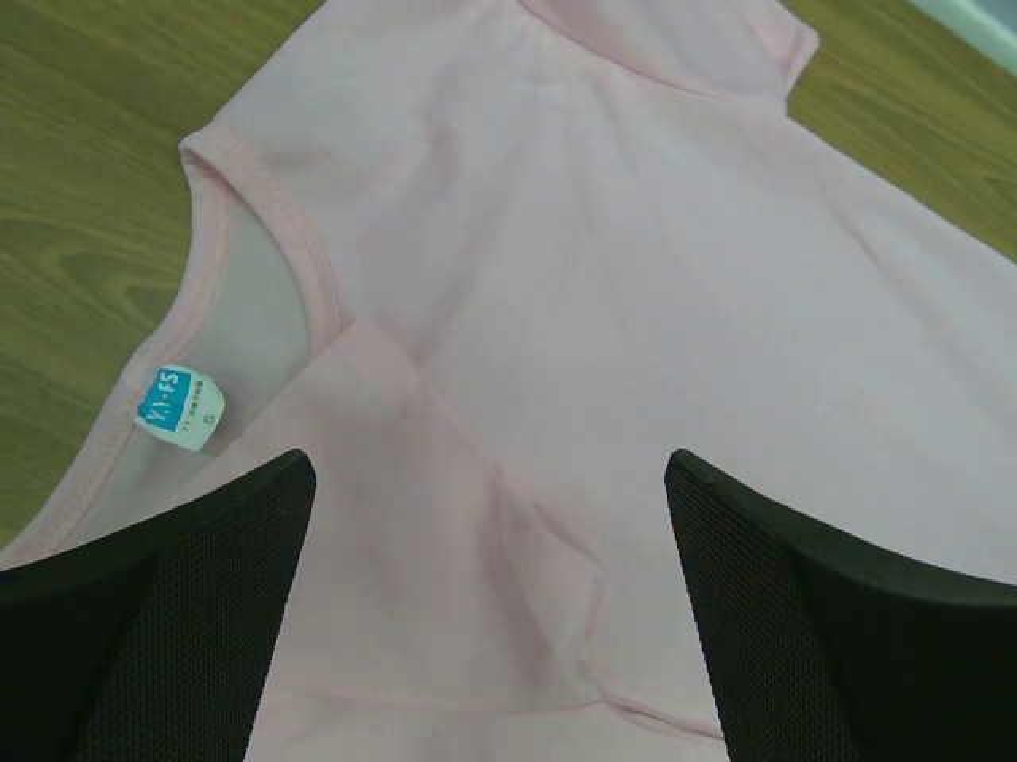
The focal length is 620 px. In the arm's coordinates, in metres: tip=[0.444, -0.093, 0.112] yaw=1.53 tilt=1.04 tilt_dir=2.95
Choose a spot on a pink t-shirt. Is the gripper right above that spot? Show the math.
Pink t-shirt: pixel (525, 250)
Spot straight below the gripper: (437, 472)
Gap right in the picture: about 0.035 m
Gap up in the picture: about 0.091 m
Picture right, in the arm's axes = (cos(yaw), sin(yaw)) = (cos(1.53), sin(1.53)) = (0.041, 0.999)
Picture up, in the arm's axes = (-sin(yaw), cos(yaw)) = (-0.999, 0.041)
Move = gap right * picture right + gap up * picture up = 0.035 * (0.041, 0.999) + 0.091 * (-0.999, 0.041) = (-0.089, 0.039) m
New position = tip + move = (0.444, -0.093) + (-0.089, 0.039) = (0.355, -0.054) m
Distance to move = sqrt((-0.089)^2 + 0.039^2) = 0.097 m
Lined up (within 0.02 m)? 0.097 >= 0.02, so no
